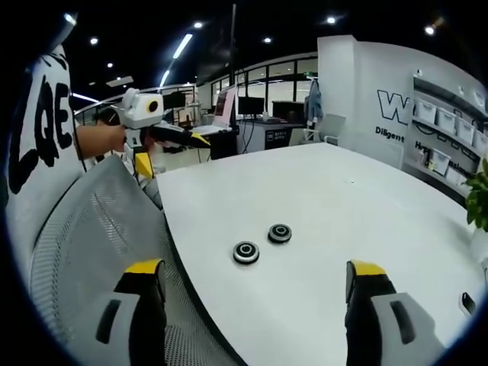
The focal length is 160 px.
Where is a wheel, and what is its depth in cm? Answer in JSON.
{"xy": [245, 252], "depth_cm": 24.4}
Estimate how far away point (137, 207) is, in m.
0.280
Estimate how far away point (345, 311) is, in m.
0.150
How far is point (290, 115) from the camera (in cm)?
246.2
